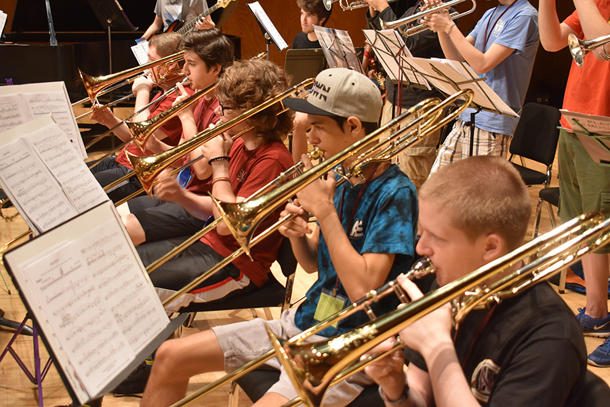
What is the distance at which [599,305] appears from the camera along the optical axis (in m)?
2.52

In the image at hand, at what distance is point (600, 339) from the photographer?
2.54m

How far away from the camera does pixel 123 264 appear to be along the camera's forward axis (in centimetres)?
108

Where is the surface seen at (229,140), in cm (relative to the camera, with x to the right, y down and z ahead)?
(-31, -26, 215)

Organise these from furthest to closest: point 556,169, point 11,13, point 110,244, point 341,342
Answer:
point 11,13
point 556,169
point 110,244
point 341,342

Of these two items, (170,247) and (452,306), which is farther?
(170,247)

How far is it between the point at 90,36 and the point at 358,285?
6.29 m

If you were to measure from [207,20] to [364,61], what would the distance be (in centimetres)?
149

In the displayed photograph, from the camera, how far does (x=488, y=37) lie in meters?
2.94

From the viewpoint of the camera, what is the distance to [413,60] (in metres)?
2.59

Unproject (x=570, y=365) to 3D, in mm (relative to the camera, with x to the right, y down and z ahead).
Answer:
(483, 295, 944)

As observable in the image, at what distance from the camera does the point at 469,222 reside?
1085 mm

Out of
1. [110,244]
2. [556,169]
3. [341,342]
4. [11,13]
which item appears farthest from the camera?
[11,13]

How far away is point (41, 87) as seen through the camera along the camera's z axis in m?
1.96

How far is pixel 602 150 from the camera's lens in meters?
2.01

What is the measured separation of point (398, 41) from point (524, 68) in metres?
0.80

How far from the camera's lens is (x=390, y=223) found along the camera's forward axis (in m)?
1.45

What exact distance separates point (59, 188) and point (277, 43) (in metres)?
3.08

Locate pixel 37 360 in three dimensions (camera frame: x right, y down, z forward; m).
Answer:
(-0.99, 0.58, 1.91)

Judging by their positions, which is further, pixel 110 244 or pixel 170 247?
pixel 170 247

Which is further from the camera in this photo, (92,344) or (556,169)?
(556,169)

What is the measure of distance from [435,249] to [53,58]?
15.5 feet

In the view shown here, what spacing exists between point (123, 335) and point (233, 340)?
61cm
